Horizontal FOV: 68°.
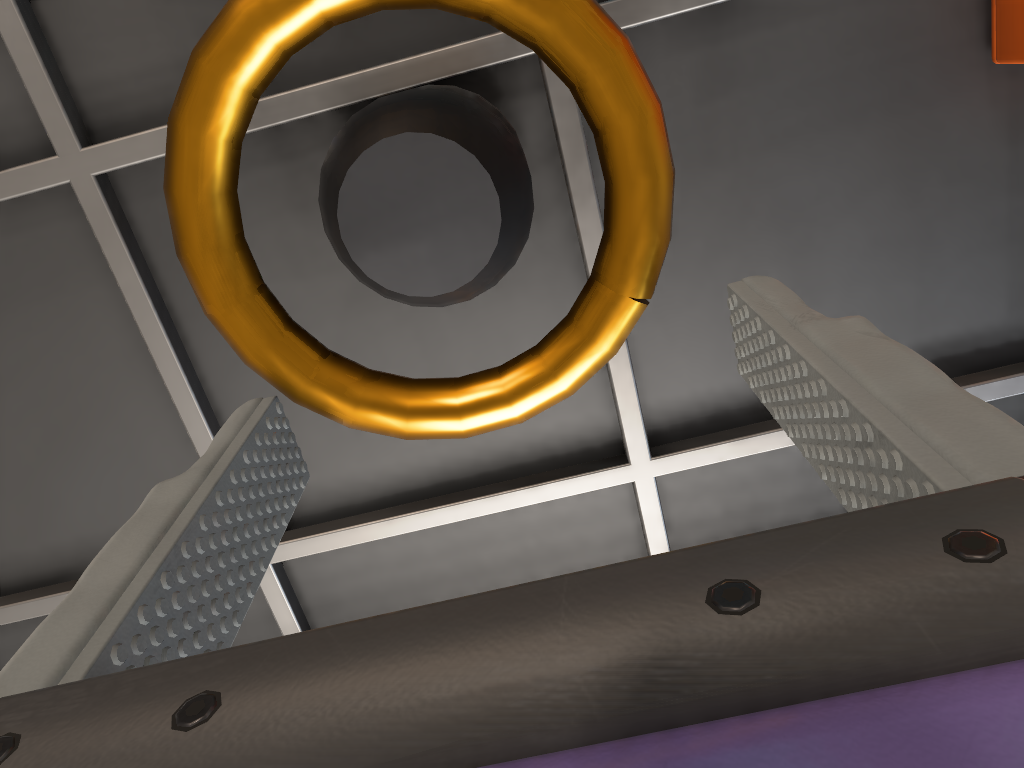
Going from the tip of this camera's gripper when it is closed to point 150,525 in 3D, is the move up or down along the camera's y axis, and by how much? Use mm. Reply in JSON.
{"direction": "down", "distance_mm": 25}

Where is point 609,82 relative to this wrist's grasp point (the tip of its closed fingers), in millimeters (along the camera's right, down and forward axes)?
(21, -62, -29)

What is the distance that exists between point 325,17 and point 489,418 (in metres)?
0.09

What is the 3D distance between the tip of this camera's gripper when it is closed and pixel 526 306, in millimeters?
65

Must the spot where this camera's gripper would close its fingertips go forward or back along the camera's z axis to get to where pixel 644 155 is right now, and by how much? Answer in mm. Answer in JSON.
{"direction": "back", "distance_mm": 23}

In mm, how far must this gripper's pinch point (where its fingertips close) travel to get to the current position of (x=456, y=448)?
84

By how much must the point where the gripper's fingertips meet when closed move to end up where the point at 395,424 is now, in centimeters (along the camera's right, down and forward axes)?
(-2.8, 1.0, 0.0)

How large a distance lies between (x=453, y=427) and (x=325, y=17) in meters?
0.09

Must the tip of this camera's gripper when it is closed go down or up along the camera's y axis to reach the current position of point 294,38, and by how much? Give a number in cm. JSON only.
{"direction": "up", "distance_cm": 7.1}

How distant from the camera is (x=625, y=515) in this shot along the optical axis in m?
0.28

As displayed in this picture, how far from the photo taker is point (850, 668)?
0.06 metres

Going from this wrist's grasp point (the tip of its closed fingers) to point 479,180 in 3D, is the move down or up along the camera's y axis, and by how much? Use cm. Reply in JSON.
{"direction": "up", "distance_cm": 4.4}

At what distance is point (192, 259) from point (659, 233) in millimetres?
105

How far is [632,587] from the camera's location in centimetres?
7.1

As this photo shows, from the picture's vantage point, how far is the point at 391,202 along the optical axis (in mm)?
165

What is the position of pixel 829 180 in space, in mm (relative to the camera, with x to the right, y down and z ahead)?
(97, -62, 231)

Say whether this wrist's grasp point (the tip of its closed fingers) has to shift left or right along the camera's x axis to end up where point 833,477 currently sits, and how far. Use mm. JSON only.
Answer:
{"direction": "right", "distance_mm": 56}

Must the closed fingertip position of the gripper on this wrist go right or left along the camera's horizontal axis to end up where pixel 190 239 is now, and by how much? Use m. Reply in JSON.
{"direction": "left", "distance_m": 0.070}

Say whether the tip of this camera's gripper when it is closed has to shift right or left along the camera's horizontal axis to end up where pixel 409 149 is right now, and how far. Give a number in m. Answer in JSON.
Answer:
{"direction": "left", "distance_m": 0.021}

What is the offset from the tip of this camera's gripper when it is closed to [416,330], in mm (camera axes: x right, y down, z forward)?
(-30, -18, 62)
